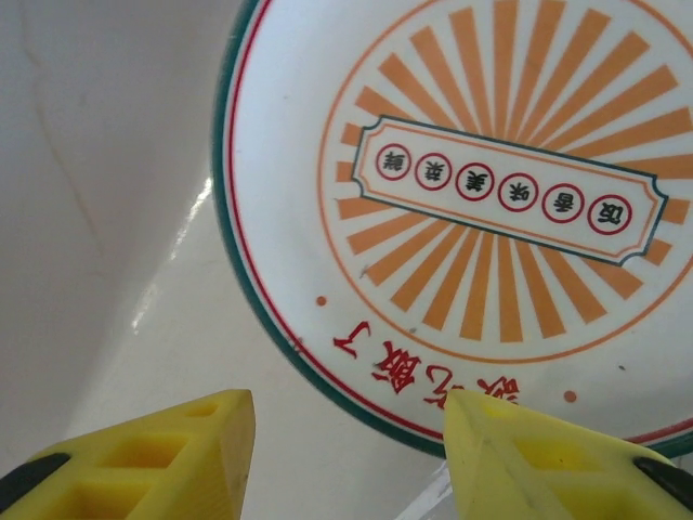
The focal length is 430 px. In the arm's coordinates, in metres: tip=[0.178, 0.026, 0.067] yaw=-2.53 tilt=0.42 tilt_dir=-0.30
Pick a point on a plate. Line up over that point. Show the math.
Plate: pixel (453, 184)
Where the gripper would land: (388, 344)
Error right in the image ≈ 0.019 m
Error up in the image ≈ 0.051 m
Image right, in the arm's axes = (cos(yaw), sin(yaw)) = (cos(-2.53), sin(-2.53)) = (-0.819, -0.574)
Image up, in the arm's axes = (-sin(yaw), cos(yaw)) = (0.574, -0.819)
Move = error right × image right + error up × image up = 0.019 × (-0.819, -0.574) + 0.051 × (0.574, -0.819) = (0.014, -0.053) m
Goal = tip + move = (0.178, 0.026) + (0.014, -0.053) = (0.192, -0.027) m
Length of the move = √(0.014² + (-0.053)²) = 0.055 m
Already lined up (within 0.02 m)? 0.055 ≥ 0.02, so no
